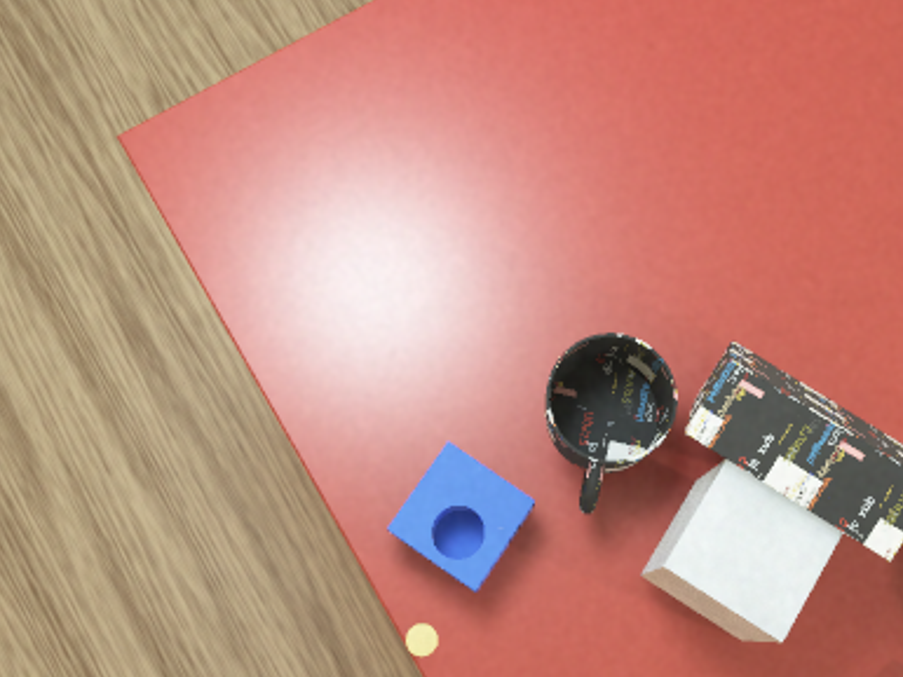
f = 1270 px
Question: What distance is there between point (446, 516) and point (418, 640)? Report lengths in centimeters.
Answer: 7.8

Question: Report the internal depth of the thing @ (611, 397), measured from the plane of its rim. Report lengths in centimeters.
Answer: 6.6

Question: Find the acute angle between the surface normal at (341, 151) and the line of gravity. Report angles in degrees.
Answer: 0

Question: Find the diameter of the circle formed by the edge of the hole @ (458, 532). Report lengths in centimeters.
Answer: 3.3

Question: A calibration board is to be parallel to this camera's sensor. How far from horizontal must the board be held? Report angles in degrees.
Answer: 13

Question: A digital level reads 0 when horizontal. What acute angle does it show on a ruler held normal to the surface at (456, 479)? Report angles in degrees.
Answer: 90

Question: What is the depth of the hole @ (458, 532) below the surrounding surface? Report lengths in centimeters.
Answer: 3.3

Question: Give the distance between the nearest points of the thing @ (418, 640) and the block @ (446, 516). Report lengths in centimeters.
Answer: 3.2

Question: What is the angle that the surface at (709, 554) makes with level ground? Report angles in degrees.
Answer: 0

